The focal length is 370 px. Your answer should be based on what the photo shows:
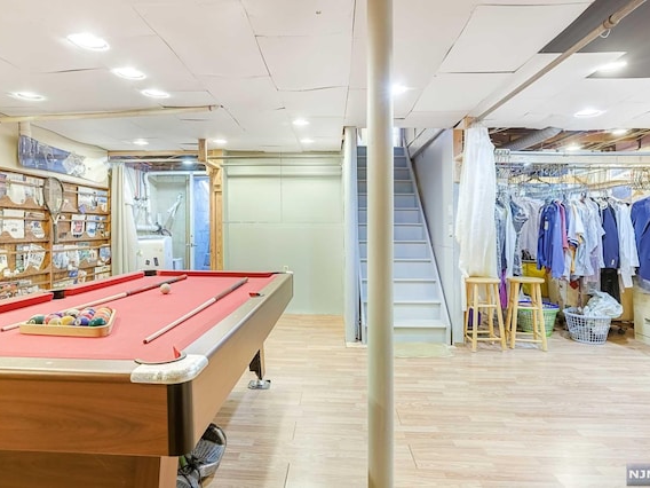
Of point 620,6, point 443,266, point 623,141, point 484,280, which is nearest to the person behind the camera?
point 620,6

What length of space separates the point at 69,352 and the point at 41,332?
1.04ft

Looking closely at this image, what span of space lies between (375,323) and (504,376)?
6.92 ft

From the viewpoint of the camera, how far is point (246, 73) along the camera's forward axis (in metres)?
2.67

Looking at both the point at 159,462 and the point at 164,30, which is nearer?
the point at 159,462

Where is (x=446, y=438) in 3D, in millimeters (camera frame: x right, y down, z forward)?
(724, 1154, 2239)

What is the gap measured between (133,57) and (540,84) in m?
2.95

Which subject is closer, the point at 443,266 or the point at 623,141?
the point at 443,266

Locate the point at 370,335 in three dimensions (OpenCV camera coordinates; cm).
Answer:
(21, 42, 172)

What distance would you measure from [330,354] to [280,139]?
2690 mm

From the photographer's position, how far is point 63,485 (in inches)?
45.0

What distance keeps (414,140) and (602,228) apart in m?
2.57

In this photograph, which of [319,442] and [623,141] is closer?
[319,442]

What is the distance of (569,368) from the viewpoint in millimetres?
3387

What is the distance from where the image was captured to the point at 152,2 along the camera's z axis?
5.92 ft

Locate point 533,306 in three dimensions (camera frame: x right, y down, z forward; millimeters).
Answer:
(2158, 644, 3921)

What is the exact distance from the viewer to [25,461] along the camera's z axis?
3.76ft

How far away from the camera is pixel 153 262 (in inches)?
223

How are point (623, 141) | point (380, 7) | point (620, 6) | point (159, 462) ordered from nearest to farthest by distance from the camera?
point (159, 462) → point (380, 7) → point (620, 6) → point (623, 141)

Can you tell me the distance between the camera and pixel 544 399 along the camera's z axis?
2.77 meters

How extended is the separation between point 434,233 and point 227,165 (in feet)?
10.4

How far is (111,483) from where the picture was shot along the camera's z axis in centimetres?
112

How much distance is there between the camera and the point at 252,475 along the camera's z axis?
188 cm
